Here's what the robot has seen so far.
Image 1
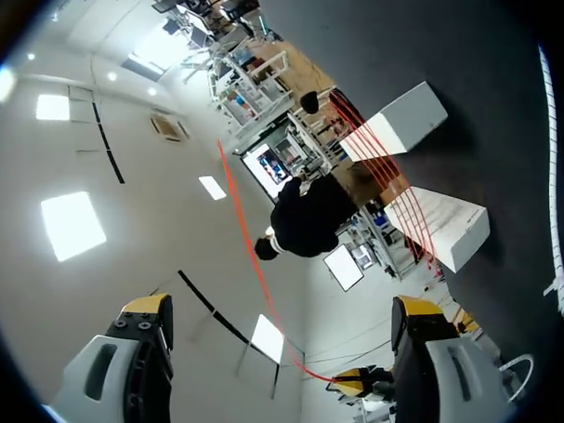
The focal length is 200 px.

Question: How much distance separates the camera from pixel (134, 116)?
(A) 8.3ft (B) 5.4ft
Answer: A

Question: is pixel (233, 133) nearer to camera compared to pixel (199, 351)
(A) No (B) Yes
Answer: A

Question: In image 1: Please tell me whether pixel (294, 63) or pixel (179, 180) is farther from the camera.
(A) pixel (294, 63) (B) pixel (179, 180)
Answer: B

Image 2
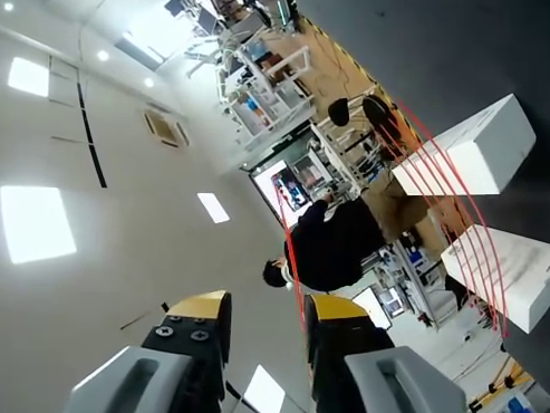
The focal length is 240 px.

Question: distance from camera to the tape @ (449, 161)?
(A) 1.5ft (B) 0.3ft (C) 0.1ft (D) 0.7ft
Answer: D

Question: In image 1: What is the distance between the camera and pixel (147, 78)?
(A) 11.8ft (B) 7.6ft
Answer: A

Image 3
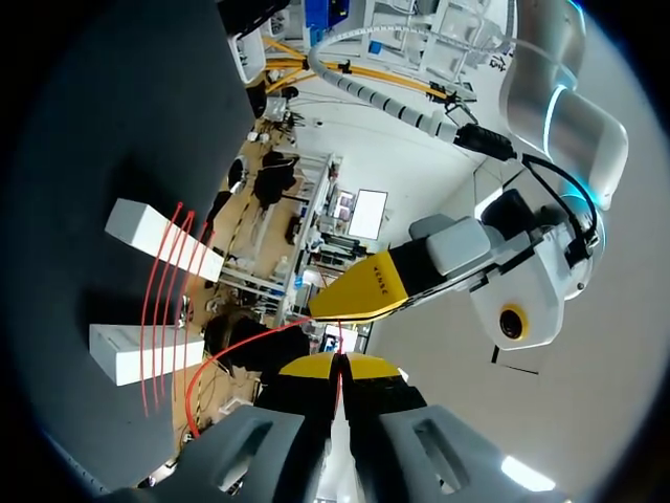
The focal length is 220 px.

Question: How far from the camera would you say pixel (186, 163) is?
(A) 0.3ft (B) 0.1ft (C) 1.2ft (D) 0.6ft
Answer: C

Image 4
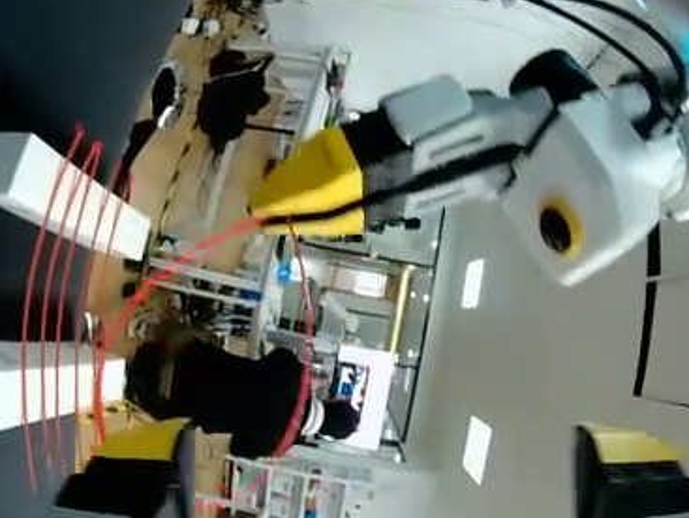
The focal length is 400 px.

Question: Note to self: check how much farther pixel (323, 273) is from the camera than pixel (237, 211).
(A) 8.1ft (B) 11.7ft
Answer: A

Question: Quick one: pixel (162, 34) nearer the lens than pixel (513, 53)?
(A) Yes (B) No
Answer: A

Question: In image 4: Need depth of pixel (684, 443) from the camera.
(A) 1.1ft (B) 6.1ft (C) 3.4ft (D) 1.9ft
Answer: C

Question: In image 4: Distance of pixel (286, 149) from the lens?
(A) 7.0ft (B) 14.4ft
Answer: B

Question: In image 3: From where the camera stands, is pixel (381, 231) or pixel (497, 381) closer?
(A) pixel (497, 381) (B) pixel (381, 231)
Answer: A

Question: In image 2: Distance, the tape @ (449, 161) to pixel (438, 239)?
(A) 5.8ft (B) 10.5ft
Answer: B

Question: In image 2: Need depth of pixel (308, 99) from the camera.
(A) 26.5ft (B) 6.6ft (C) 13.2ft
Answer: C

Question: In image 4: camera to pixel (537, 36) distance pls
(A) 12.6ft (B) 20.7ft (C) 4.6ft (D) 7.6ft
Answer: D

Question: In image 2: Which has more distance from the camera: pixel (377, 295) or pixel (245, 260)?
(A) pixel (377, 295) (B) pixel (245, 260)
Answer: B

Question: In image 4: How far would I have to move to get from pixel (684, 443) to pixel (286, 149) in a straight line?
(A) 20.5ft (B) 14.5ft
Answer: B

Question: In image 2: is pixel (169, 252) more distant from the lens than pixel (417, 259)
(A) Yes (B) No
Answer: B

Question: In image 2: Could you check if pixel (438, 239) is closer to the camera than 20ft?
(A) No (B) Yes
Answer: B

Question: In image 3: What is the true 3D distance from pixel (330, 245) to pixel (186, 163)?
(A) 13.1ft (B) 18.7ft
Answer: A

